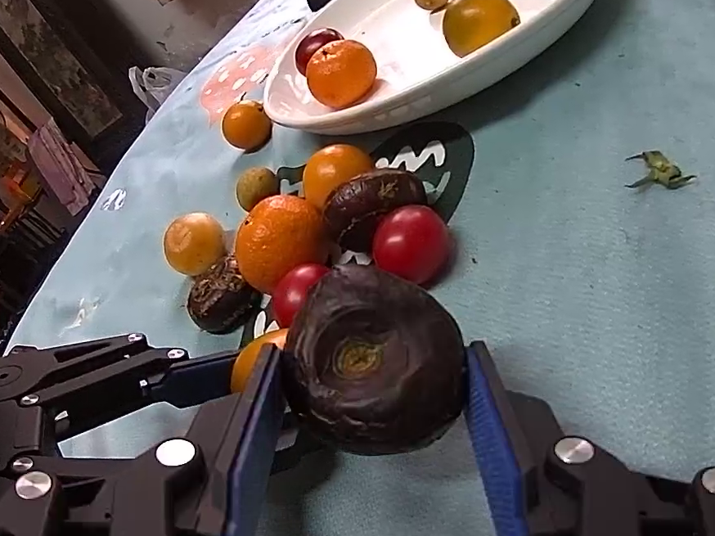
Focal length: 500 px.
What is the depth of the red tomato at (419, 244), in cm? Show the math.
True span ≈ 2.8 cm
Opposite edges: (378, 227), (448, 256)
Span in pixels = sqrt((448 - 378)^2 + (256 - 227)^2) = 76 px
Distance from the camera = focal length * true span / span in pixels = 500 * 2.8 / 76 = 18.4 cm
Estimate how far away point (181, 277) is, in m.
0.31
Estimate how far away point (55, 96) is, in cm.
166.6
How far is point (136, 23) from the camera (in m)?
1.54
